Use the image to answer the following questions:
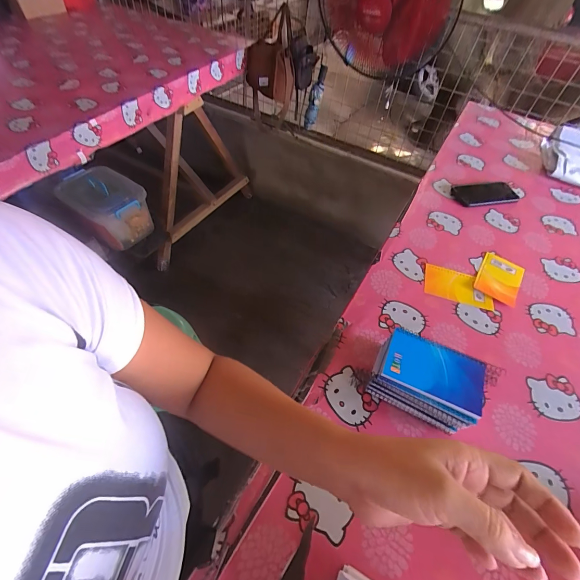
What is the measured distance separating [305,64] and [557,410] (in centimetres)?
158.6

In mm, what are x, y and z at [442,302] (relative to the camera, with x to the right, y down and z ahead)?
(291, 24, 596)

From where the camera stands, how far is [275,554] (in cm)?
35.9

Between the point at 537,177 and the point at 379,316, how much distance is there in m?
0.734

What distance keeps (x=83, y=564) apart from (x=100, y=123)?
43.88 inches

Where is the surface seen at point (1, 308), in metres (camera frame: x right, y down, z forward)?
(-0.141, 0.009, 0.153)

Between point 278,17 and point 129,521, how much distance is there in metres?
1.684

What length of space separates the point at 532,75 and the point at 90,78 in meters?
1.562

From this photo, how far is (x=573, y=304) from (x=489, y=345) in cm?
22.9

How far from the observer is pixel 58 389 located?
0.550 feet

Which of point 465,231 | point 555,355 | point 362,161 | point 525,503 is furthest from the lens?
point 362,161

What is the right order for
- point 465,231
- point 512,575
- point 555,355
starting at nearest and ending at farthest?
point 512,575 < point 555,355 < point 465,231

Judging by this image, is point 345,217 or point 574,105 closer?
point 574,105

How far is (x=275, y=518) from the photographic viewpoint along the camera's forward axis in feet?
1.251

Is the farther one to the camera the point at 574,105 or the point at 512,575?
the point at 574,105

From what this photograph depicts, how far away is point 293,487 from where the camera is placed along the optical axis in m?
0.403

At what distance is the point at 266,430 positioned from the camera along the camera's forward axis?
0.915 feet

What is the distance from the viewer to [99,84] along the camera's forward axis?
106.7cm

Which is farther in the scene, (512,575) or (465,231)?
(465,231)

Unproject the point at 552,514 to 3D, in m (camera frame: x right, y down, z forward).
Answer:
(0.161, 0.137, 0.191)

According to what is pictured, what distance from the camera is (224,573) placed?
34.7 cm

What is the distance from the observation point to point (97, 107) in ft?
3.141

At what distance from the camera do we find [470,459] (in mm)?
205
